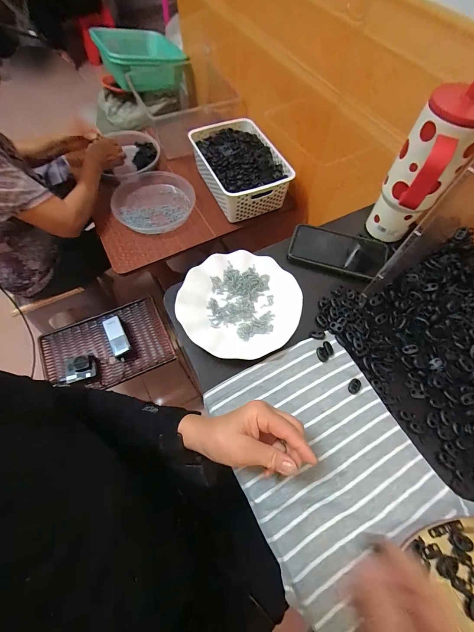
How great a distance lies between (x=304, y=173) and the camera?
80.6cm

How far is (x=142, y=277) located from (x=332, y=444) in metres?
1.222

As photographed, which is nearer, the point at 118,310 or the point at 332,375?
the point at 332,375

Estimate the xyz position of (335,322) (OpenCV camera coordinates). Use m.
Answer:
(0.150, 0.010, 0.430)

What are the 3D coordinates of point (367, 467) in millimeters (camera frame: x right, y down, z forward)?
(161, 187, 348)

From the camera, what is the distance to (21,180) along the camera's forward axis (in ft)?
2.129

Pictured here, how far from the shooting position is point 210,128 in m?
0.870

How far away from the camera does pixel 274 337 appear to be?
414 mm

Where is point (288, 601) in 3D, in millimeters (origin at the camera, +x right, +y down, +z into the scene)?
(62, 342, 339)

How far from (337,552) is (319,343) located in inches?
9.65

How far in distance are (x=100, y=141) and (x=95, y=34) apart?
76.7 cm

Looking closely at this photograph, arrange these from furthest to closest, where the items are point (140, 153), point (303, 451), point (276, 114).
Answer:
point (140, 153) > point (276, 114) > point (303, 451)

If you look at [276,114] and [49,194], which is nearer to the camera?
[49,194]

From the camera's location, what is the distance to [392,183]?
442mm

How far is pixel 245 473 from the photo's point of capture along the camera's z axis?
13.75 inches

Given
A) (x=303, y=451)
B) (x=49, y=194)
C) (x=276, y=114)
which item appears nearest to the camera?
(x=303, y=451)

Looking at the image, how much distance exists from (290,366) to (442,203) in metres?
0.342

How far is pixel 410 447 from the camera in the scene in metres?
0.358

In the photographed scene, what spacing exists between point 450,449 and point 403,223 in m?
0.347

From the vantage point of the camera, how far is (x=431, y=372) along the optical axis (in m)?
0.393

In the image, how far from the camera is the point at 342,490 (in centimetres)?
33.5

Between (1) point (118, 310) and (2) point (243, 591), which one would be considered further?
(1) point (118, 310)

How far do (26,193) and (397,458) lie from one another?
885 millimetres
